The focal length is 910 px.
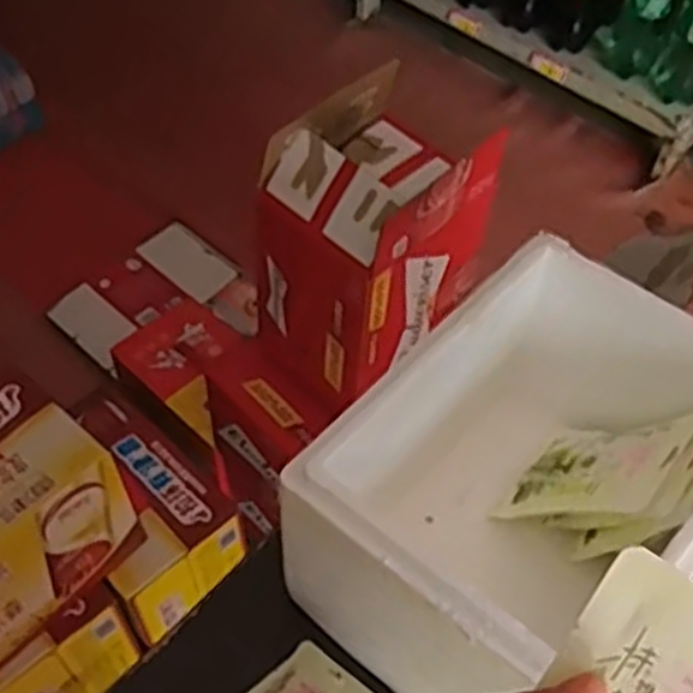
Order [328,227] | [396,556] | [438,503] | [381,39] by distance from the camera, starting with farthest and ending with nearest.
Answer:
[381,39], [328,227], [438,503], [396,556]

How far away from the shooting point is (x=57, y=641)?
959 millimetres

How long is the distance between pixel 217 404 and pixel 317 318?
10.89 inches

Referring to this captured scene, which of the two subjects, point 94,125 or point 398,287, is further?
point 94,125

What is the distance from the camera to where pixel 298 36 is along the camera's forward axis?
2.290m

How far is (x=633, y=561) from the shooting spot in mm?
281

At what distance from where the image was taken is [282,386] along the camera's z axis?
1126 millimetres

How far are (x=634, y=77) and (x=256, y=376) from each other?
1.136 m

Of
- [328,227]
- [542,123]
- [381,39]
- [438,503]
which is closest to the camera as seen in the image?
[438,503]

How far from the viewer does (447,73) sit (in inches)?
84.84

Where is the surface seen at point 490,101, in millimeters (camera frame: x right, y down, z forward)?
(314, -535, 2109)

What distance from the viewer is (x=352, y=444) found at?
0.544m

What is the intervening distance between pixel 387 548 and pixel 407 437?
0.441 feet

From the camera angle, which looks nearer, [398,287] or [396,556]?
[396,556]

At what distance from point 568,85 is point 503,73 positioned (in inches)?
7.01

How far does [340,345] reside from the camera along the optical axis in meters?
1.013

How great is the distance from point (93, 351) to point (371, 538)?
51.15 inches

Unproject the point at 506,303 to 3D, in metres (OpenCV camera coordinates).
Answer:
(0.106, -0.028, 0.629)

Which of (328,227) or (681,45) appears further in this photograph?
(681,45)

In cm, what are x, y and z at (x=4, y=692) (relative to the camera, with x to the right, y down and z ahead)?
(-37.0, 37.3, 93.3)

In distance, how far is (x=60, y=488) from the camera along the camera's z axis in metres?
0.856

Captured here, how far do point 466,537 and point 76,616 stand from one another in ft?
1.672

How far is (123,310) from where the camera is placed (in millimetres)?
1707
